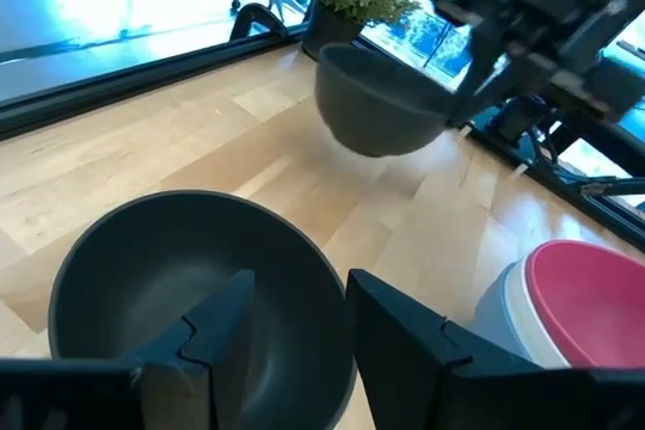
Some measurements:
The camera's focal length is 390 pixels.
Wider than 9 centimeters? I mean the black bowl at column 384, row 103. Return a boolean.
true
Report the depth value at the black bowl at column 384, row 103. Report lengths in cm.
about 33.1 centimeters
